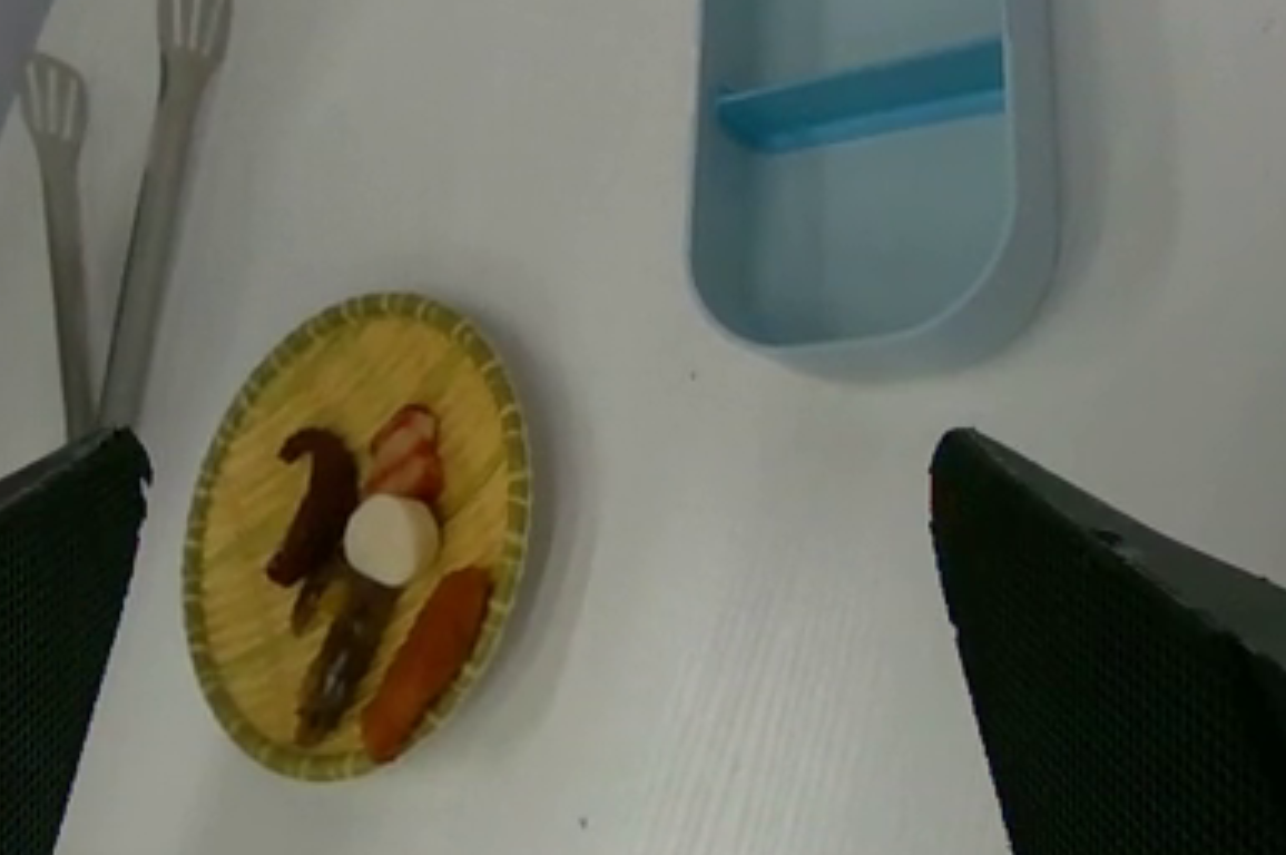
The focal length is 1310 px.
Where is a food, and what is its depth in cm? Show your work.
Location: (432, 659)
Edges: (372, 758), (482, 570)
Span in pixels = √((482 − 372)² + (758 − 570)²) = 218 px
Physical span ≈ 7.0 cm
Distance = focal length × physical span / span in pixels = 1310 × 7.0 / 218 = 42.1 cm
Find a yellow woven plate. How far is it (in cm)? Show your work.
Location: (365, 359)
Edges: (328, 779), (385, 294)
Span in pixels = √((385 − 328)² + (779 − 294)²) = 488 px
Physical span ≈ 17.6 cm
Distance = focal length × physical span / span in pixels = 1310 × 17.6 / 488 = 47.2 cm
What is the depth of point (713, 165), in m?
0.414
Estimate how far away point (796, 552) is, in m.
0.391
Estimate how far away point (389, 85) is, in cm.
58.3
